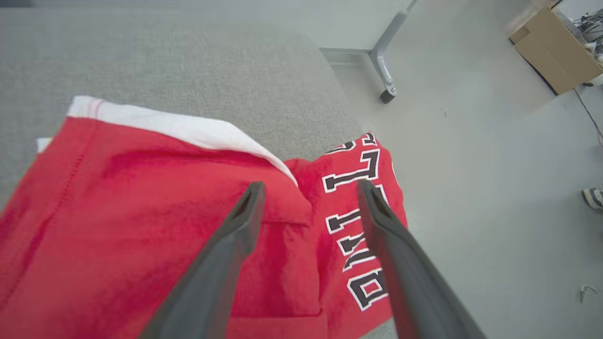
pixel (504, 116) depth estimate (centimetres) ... 128.4
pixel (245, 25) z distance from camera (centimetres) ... 26.2
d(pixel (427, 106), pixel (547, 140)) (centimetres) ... 101.3
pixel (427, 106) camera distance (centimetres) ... 102.8
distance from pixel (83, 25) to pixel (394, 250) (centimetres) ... 28.8
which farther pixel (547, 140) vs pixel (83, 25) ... pixel (547, 140)
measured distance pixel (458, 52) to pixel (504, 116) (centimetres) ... 46.4
